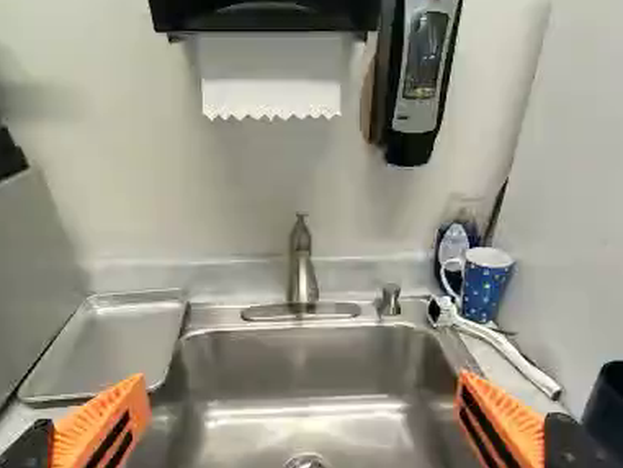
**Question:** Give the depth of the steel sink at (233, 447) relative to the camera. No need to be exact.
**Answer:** approximately 75 centimeters

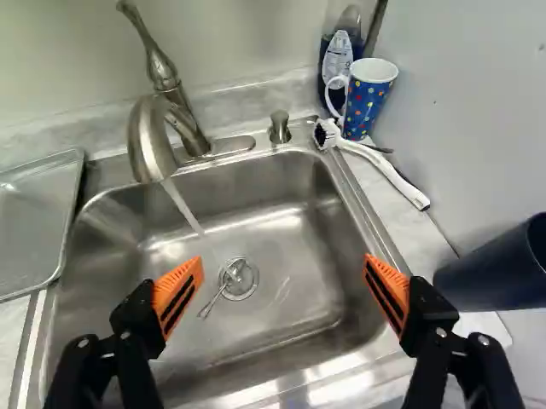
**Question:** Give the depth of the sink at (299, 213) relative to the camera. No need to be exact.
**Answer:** approximately 61 centimeters

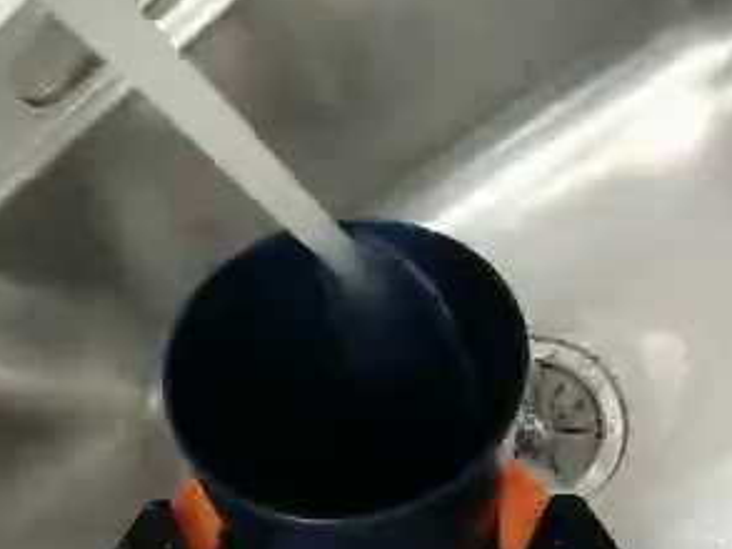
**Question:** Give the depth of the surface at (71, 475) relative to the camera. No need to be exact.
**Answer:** approximately 34 centimeters

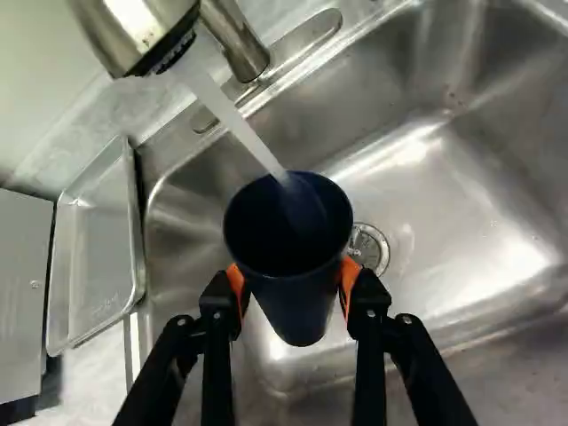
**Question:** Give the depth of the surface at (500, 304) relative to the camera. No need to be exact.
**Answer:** approximately 29 centimeters

